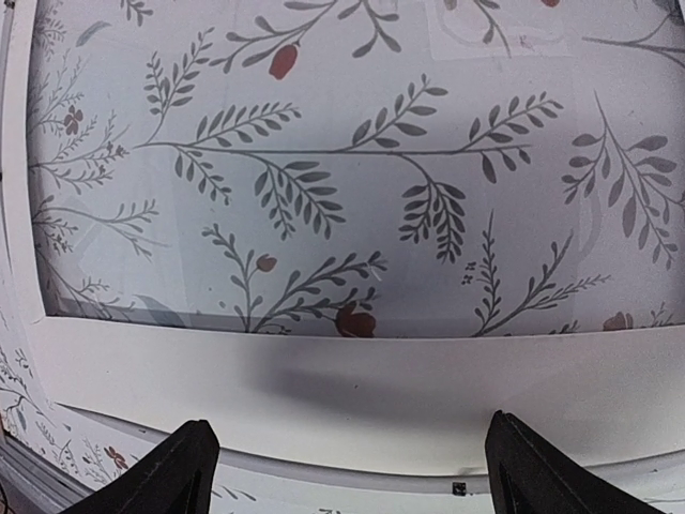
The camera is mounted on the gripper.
**Question:** quick q: the spot at (519, 218) under 20 centimeters from the cam?
(A) No (B) Yes
**Answer:** (B)

**Question:** What is the true 3D distance from the spot at (336, 59) to the spot at (100, 185)?
(A) 6.3 centimeters (B) 3.9 centimeters (C) 2.4 centimeters (D) 10.3 centimeters
**Answer:** (D)

**Question:** Distance of the spot at (375, 171) from the lens?
(A) 9.5 centimeters (B) 26.1 centimeters (C) 15.7 centimeters (D) 5.7 centimeters
**Answer:** (A)

**Question:** Depth reading at the spot at (336, 59)?
(A) 17.8 centimeters (B) 9.1 centimeters
**Answer:** (B)

**Question:** Checking: how far is the spot at (88, 180) from my camera right now?
(A) 52.6 centimeters (B) 12.2 centimeters (C) 25.4 centimeters
**Answer:** (B)

